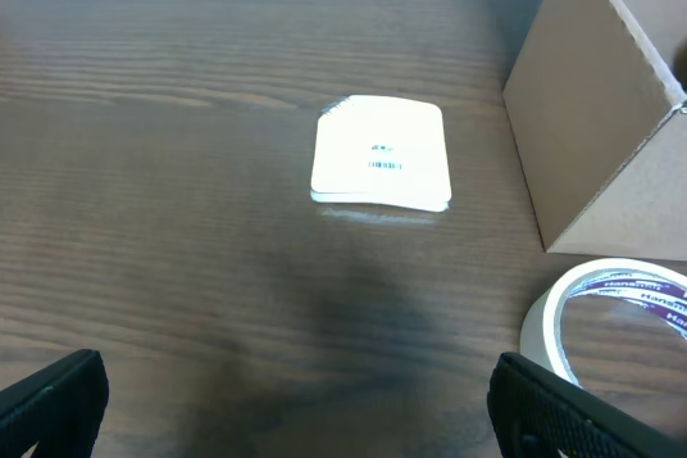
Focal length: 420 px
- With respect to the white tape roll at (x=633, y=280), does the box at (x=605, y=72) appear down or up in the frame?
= up
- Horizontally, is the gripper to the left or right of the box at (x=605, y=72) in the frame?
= left
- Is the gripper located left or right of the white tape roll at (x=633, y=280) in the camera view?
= left
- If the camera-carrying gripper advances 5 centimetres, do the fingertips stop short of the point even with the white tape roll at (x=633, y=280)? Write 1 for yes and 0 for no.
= 1
